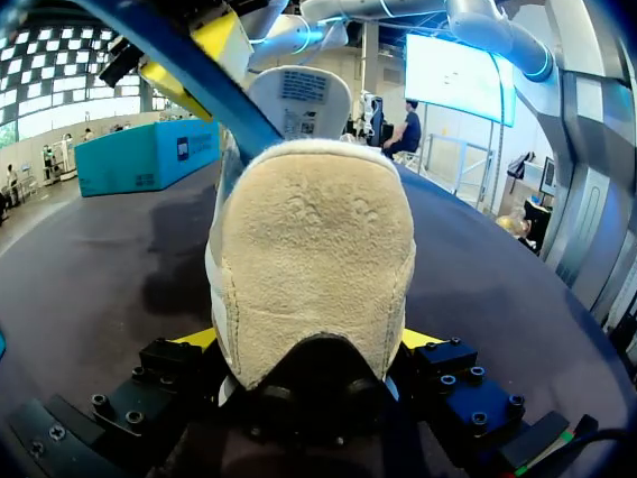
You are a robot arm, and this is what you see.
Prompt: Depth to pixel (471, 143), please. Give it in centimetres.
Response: About 260.4cm.

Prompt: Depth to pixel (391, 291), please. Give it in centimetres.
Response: About 6.5cm.

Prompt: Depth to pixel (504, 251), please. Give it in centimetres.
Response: About 26.4cm.

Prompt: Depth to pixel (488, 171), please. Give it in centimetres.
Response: About 237.5cm.

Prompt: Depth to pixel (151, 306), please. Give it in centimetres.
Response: About 14.5cm.

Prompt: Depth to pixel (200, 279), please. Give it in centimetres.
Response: About 18.2cm.

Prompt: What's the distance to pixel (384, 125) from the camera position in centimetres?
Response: I'd estimate 374.7cm.

